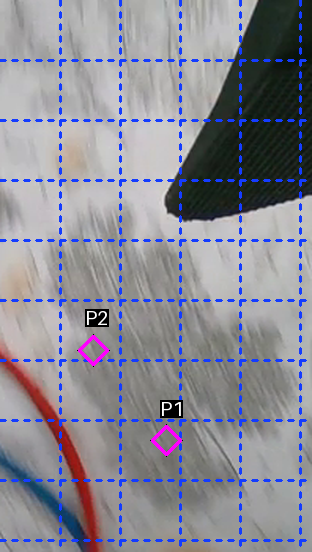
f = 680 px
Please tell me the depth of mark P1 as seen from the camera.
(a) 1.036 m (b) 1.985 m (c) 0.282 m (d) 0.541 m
(c)
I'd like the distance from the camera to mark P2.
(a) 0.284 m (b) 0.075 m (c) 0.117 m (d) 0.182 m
(a)
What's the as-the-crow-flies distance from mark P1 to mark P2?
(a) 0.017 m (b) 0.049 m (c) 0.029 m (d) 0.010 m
(b)
